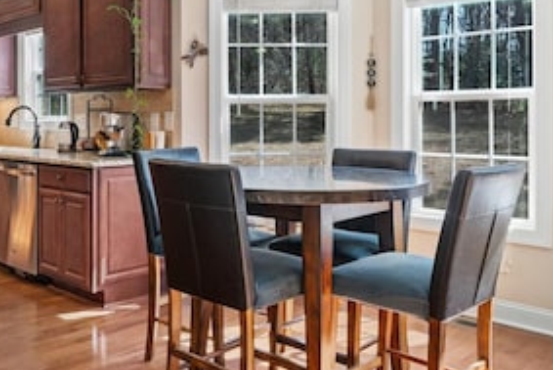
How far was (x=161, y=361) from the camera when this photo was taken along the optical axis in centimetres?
306

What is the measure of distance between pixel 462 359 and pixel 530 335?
2.05 feet

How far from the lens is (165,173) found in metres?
2.23

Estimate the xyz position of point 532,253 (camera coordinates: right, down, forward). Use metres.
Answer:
(1.39, 0.36, 3.64)

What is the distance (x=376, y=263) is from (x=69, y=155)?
8.82 feet

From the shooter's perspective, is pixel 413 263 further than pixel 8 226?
No

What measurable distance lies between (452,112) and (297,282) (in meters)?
1.98

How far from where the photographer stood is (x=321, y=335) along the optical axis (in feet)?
7.40

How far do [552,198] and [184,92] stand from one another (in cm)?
224

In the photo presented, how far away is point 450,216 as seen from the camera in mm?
2056

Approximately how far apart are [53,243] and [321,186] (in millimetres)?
2449

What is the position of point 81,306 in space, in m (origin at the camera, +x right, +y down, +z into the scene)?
(-1.20, 0.73, 3.85)

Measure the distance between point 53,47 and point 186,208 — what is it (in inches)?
117

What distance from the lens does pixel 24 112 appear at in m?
5.61

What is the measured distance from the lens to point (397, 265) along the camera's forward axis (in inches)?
93.2

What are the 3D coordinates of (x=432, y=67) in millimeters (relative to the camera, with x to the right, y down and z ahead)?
(962, -738, 3918)

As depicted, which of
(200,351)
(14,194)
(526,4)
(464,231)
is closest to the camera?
(464,231)

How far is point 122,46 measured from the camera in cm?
404

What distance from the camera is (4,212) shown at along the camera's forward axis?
452 cm

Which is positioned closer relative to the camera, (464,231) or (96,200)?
(464,231)

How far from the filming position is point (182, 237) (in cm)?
226

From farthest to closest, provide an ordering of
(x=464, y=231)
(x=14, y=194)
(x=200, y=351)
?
(x=14, y=194) → (x=200, y=351) → (x=464, y=231)

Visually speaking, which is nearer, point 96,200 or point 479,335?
point 479,335
